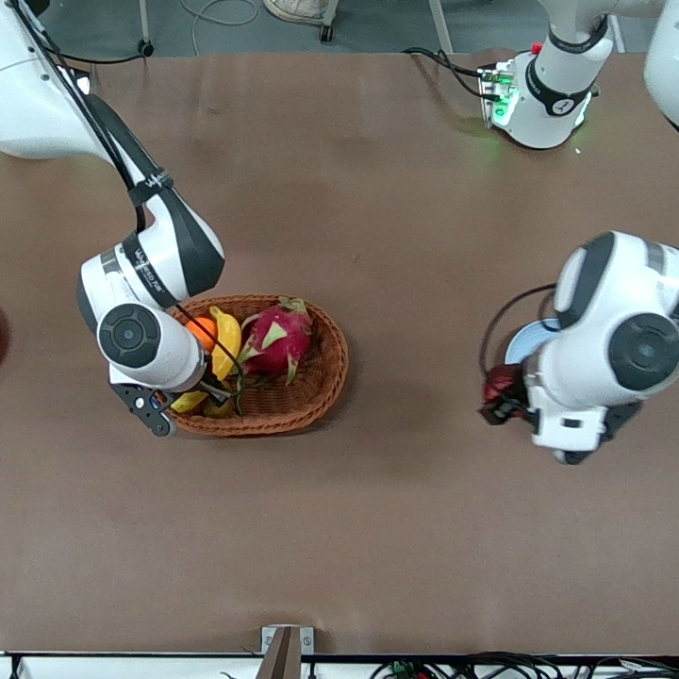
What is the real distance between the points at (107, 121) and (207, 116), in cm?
67.4
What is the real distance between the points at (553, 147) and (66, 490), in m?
1.15
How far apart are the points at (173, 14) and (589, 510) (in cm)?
238.6
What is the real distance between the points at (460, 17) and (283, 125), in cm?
159.6
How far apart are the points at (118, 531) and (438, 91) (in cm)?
108.8
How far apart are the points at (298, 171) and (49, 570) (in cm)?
85.9
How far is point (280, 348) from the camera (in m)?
1.02
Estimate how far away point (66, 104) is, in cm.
66.3
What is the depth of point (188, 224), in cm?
71.8
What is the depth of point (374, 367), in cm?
112.3
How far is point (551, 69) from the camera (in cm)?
112.3
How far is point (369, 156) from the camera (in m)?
1.28
